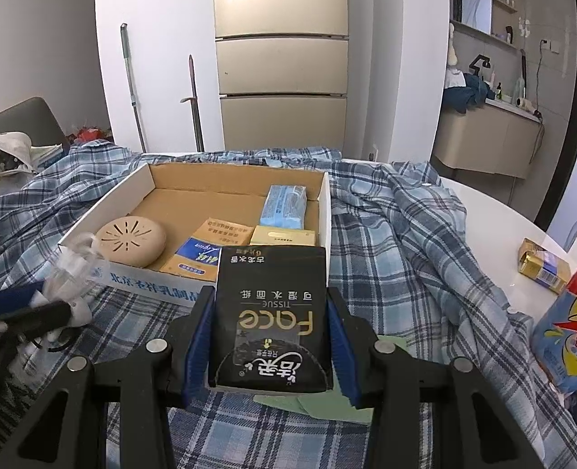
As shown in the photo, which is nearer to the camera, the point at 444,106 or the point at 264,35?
the point at 264,35

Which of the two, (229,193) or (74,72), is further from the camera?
(74,72)

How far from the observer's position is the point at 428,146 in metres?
1.21

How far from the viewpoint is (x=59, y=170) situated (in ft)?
1.15

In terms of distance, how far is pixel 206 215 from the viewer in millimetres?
305

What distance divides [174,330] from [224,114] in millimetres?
1129

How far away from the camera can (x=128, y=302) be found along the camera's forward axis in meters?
0.20

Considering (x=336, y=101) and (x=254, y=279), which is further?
(x=336, y=101)

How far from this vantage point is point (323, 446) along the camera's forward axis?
12.9 centimetres

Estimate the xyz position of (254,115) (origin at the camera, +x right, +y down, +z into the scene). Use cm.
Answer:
(-13.5, -48.8, 105.8)

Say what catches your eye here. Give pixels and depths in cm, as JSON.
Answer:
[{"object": "tan packet", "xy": [225, 231], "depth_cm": 25.3}, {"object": "cream packet", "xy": [283, 235], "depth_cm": 24.6}, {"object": "black tissue pack", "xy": [271, 318], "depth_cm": 10.2}, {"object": "counter", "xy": [493, 214], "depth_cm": 33.8}, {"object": "open cardboard box", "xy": [132, 281], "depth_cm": 19.5}, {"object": "light blue pack", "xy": [284, 202], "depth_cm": 28.0}]

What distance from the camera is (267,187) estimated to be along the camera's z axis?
0.33 meters

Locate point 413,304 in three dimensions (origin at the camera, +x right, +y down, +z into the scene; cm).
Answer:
(10.6, 5.9, 21.2)

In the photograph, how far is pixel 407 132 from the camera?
1172 millimetres

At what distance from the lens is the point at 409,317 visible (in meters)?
0.20

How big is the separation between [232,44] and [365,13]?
874 mm

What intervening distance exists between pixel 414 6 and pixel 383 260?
1211mm

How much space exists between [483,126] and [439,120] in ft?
0.81
